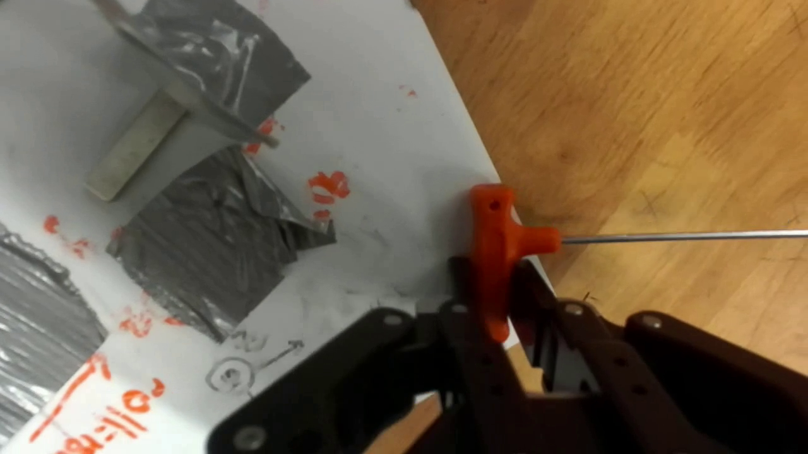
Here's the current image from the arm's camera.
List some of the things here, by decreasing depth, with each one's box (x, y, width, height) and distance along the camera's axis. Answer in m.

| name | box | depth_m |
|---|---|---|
| white board | [0, 0, 498, 454] | 0.156 |
| gray duct tape | [107, 146, 228, 196] | 0.154 |
| gray duct tape | [0, 224, 106, 223] | 0.151 |
| gray duct tape | [93, 0, 217, 141] | 0.139 |

